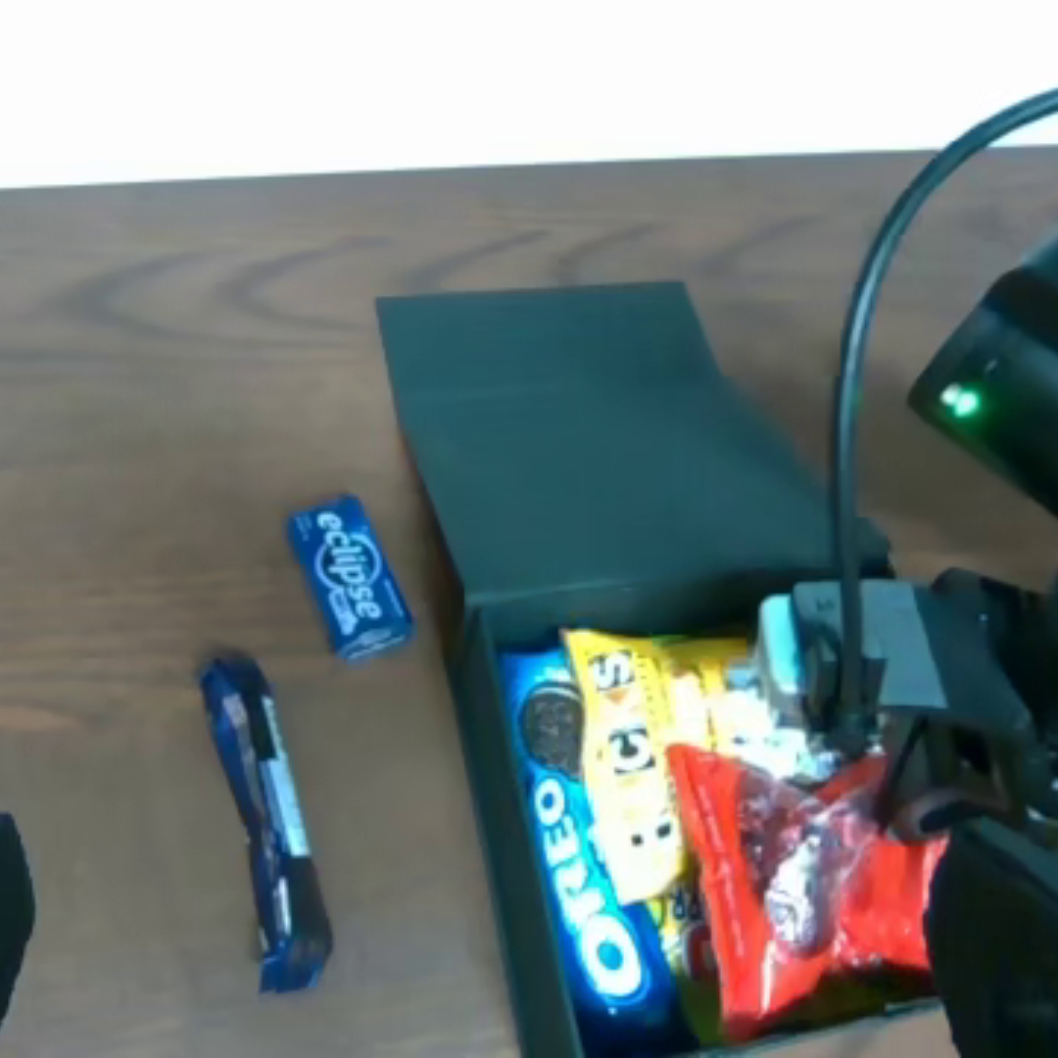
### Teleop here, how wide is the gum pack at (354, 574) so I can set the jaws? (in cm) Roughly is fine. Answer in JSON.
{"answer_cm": 4}

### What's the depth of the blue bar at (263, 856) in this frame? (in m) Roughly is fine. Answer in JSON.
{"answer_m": 0.39}

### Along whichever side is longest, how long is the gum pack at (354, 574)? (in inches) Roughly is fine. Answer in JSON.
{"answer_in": 3}

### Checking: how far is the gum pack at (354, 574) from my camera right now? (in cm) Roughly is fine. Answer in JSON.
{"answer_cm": 46}

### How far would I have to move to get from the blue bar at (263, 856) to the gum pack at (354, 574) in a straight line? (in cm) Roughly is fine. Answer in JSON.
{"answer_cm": 14}

